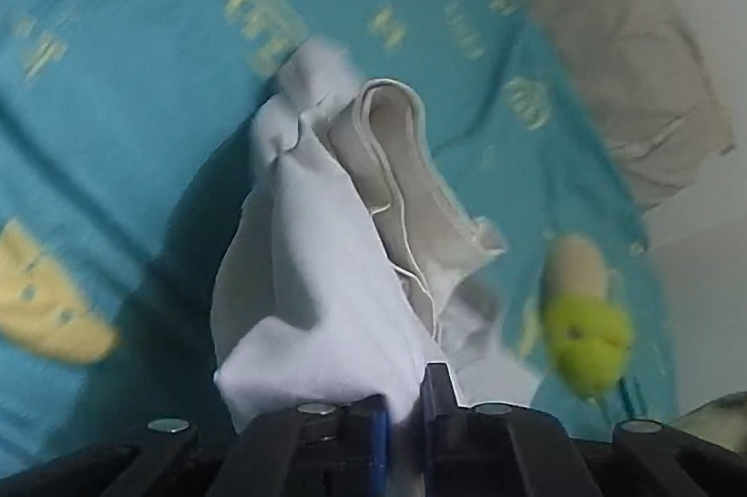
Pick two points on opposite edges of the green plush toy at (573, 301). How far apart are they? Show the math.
Real span: about 17.8 cm
Edges: (551, 248), (610, 387)
Span in the image = sqrt((610 - 551)^2 + (387 - 248)^2) = 151 px
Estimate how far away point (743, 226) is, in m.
1.454
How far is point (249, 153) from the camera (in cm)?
40.9
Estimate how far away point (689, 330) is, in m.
1.336
